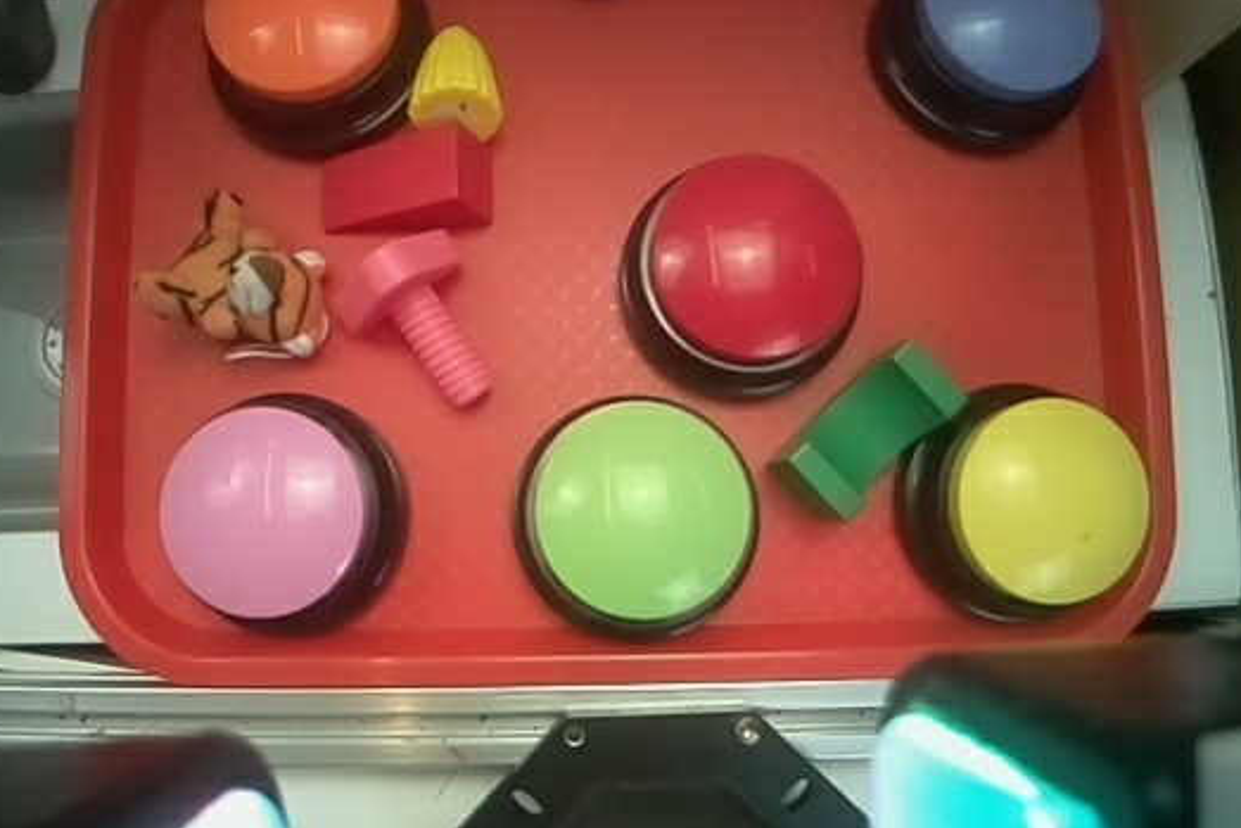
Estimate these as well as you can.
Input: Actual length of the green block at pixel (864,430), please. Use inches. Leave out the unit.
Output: 2.6
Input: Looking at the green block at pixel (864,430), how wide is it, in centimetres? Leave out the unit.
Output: 3.1
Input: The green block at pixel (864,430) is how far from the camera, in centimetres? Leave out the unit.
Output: 28.0
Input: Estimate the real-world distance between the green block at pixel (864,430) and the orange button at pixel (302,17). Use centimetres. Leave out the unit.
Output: 24.3
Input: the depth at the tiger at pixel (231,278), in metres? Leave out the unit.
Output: 0.259
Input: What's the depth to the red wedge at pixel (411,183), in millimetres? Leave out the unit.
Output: 277
